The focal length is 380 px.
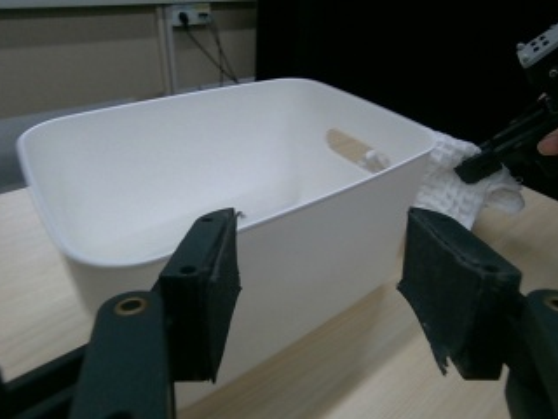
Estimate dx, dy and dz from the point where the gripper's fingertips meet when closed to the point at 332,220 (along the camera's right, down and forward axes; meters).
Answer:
(0.019, 0.005, 0.116)

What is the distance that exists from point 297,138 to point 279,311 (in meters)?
0.209

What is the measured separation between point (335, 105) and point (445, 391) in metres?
0.262

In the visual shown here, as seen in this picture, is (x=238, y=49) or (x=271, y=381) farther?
(x=238, y=49)

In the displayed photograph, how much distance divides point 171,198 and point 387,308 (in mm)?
224

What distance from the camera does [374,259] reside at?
0.303 m

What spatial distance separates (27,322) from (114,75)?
100.3 centimetres

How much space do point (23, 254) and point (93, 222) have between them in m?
0.098

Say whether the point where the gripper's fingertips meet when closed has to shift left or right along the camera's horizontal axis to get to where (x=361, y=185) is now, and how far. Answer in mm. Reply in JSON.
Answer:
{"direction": "right", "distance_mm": 35}

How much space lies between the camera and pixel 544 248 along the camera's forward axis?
40.8 cm

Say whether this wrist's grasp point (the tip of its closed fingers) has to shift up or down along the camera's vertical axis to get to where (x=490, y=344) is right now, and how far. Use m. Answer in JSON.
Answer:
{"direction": "down", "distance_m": 0.024}

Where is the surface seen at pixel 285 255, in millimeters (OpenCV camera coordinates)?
(4, 27, 219)

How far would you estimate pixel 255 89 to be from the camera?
1.187ft

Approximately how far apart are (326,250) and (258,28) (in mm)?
1117

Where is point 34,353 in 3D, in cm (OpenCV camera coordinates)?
(-17.9, 10.6, 28.1)

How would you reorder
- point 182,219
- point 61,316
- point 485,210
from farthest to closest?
1. point 485,210
2. point 182,219
3. point 61,316

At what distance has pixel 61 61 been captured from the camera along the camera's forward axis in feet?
3.459

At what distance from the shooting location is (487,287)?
0.067 m

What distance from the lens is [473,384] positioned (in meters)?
0.276

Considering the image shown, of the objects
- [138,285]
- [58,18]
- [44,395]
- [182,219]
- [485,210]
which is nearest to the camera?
[44,395]

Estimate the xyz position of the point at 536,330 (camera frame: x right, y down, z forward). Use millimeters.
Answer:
(40, 19, 57)

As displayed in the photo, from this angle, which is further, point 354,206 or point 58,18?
point 58,18

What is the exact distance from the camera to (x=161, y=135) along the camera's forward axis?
1.079ft

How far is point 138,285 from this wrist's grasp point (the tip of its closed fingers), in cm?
9.5

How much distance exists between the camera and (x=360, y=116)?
349 mm

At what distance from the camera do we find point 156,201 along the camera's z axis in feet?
1.169

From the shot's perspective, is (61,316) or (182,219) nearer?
(61,316)
